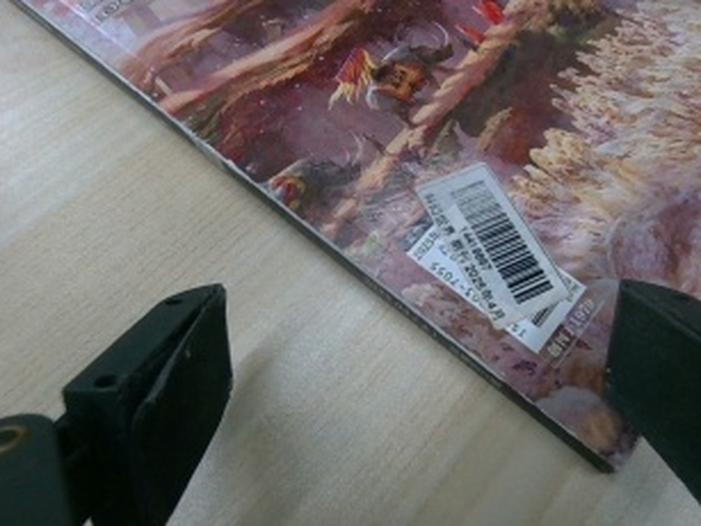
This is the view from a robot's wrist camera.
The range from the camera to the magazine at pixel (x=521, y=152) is 126 millimetres.
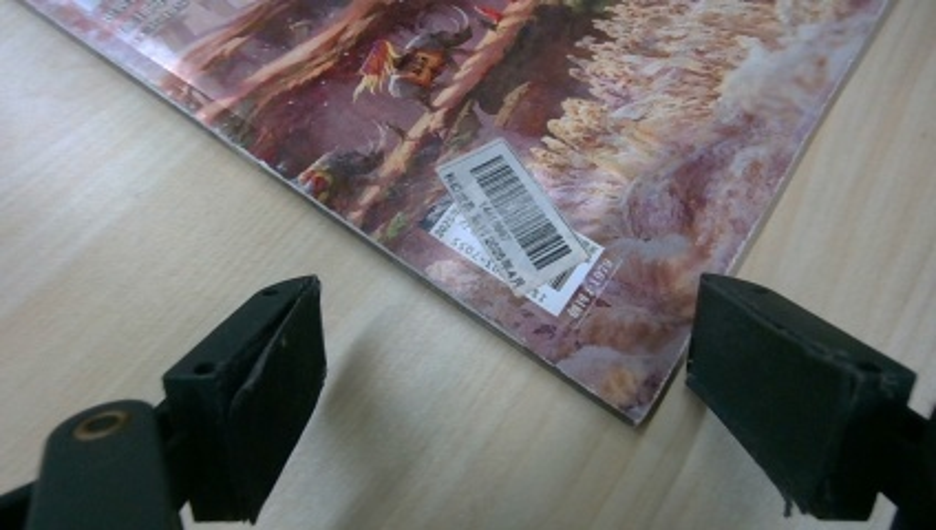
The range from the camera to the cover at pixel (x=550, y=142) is 125 millimetres.
